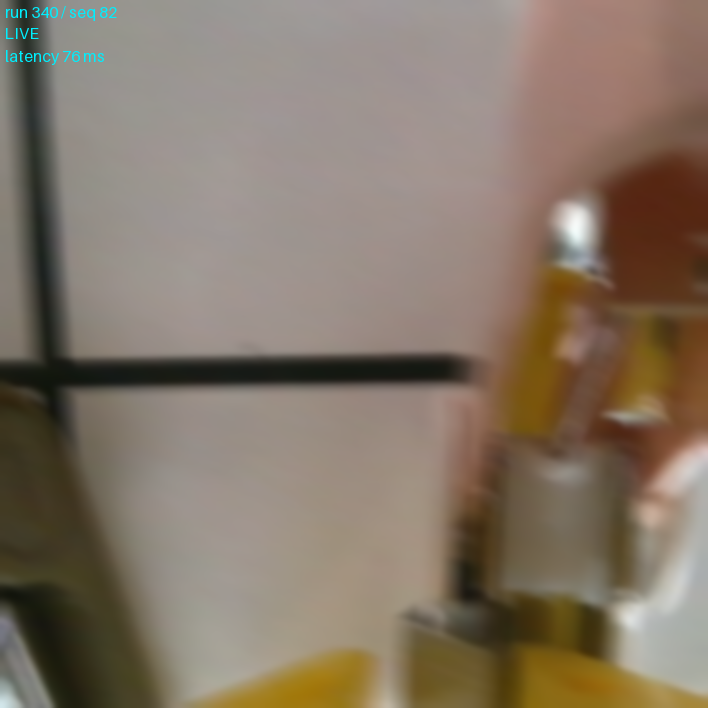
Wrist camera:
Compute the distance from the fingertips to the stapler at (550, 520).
2.7 centimeters
